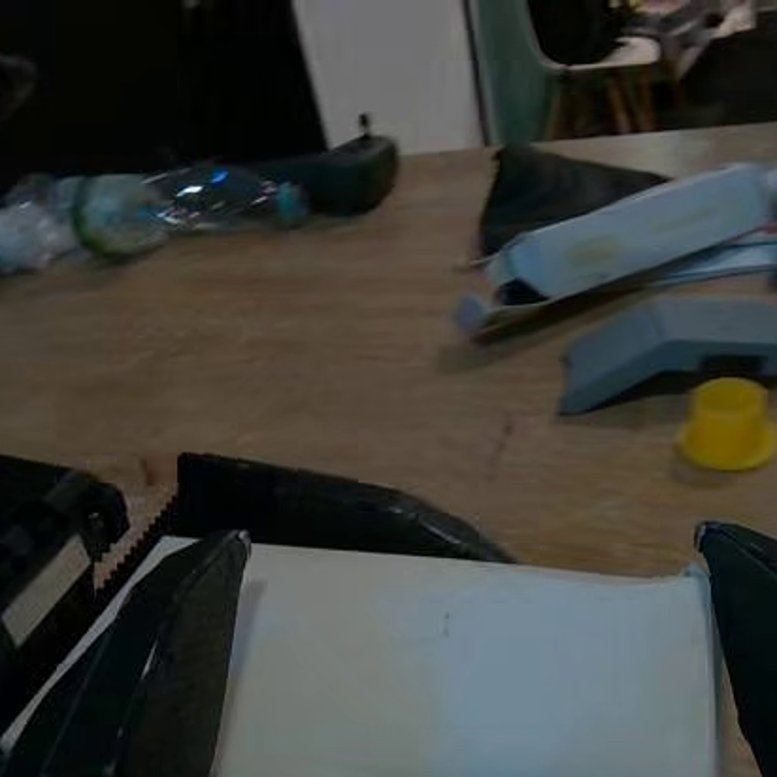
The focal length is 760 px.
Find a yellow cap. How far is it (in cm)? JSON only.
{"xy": [730, 434], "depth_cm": 22.2}
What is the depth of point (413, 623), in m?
0.110
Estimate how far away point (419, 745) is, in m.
0.094
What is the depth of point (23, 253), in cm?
57.6
